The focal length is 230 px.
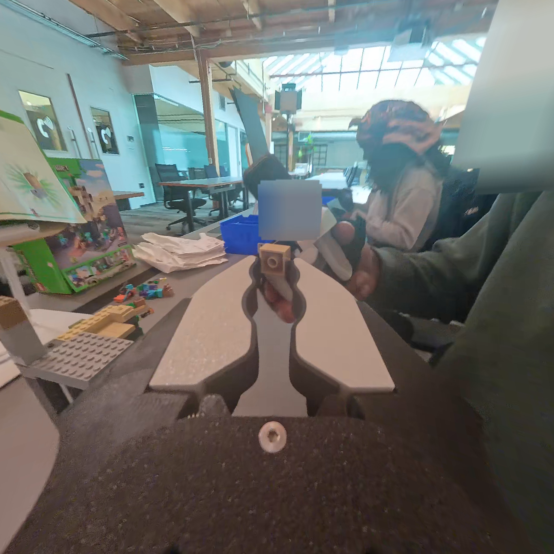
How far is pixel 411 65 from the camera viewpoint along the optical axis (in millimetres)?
4997

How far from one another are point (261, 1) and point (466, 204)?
512.6 centimetres

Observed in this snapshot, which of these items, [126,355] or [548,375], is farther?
[548,375]

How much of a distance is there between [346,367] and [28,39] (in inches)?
241.76

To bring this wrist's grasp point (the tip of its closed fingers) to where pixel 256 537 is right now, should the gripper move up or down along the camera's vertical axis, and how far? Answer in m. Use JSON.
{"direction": "down", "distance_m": 0.051}

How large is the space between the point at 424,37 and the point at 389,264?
488.9 centimetres

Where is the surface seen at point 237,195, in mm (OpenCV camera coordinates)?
(-846, -1757, 4991)

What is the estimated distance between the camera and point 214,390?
6.4cm

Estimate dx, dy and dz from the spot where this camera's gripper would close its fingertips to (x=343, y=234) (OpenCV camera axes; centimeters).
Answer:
(5.6, -2.6, 5.0)

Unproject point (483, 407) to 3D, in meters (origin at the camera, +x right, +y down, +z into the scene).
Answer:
(0.198, 0.125, 0.223)

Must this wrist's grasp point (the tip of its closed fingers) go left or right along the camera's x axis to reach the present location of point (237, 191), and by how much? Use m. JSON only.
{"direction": "left", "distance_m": 0.840}

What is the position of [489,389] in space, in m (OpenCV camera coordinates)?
(0.203, 0.107, 0.222)

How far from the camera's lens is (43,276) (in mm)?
485

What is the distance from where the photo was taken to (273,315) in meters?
0.441

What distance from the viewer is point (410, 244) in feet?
2.940

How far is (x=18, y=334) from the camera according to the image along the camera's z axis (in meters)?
0.192

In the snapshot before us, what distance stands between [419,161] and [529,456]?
0.928 metres

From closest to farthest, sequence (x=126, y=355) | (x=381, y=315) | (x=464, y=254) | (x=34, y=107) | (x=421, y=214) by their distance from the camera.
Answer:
(x=126, y=355) → (x=464, y=254) → (x=381, y=315) → (x=421, y=214) → (x=34, y=107)

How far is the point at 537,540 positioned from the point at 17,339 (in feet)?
1.344

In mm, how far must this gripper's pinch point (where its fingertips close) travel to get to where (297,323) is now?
67

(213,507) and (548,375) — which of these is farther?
(548,375)

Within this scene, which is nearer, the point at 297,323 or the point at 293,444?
the point at 293,444

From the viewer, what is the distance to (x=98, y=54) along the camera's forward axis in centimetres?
437.8

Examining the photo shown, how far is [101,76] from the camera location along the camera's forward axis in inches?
176.91

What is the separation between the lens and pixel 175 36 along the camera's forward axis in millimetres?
4345

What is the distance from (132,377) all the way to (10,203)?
1.369 ft

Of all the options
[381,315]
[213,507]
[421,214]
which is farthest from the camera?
[421,214]
